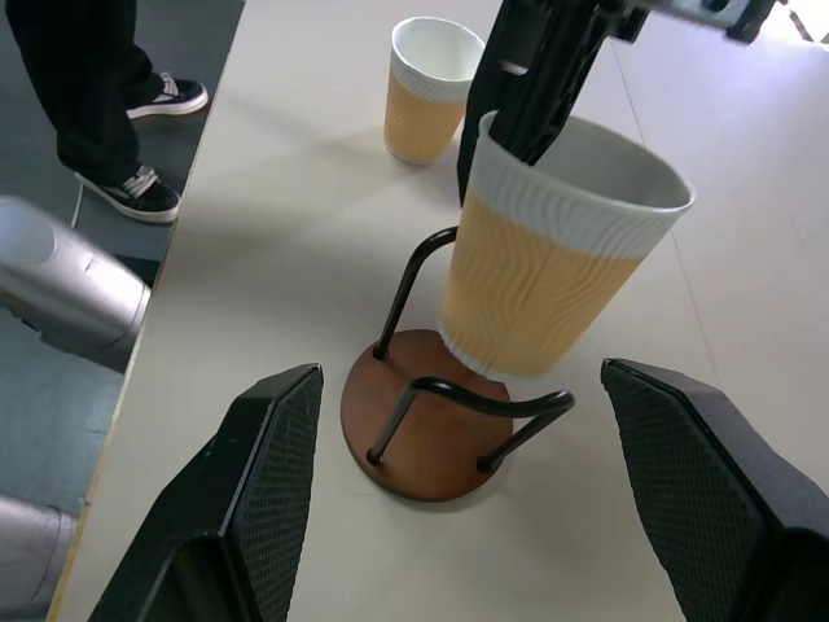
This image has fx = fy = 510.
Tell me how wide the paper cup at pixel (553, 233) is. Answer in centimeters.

6.1

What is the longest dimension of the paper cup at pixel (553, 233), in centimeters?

10.0

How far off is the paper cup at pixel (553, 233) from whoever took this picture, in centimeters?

15.8

